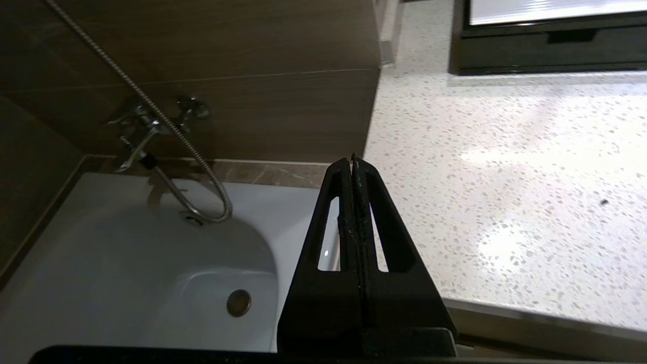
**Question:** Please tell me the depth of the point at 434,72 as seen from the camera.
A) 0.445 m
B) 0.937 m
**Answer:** A)

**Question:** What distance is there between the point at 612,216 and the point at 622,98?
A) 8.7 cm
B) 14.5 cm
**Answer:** B)

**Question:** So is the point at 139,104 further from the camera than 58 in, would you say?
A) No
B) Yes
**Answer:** A)

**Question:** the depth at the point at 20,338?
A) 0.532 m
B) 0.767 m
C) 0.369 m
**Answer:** B)

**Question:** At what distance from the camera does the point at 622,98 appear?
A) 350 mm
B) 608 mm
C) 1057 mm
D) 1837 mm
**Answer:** A)

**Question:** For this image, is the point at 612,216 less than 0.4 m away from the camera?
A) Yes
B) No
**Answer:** A)

